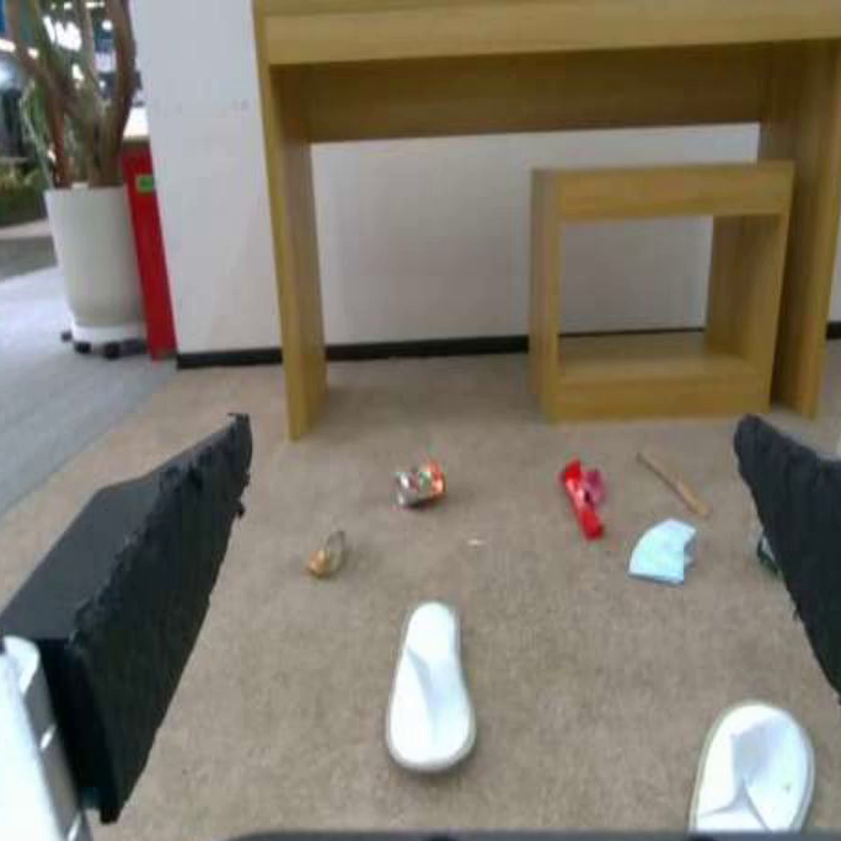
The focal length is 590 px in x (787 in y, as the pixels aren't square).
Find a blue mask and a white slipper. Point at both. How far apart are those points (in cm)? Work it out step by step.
Blue mask: at (664, 548), depth: about 99.4 cm
White slipper: at (430, 689), depth: about 73.6 cm
Difference across the image: about 40.1 cm
Depth difference = 99.4 - 73.6 = 25.8 cm
Total distance = sqrt(difference across the image^2 + depth difference^2) = sqrt(40.1^2 + 25.8^2) = 47.7 cm
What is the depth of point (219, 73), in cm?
189.5
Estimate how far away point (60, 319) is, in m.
2.993
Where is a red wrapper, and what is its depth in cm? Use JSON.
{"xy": [583, 497], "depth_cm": 115.7}
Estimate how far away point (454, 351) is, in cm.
211.9
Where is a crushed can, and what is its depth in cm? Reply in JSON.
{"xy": [421, 483], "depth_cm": 120.1}
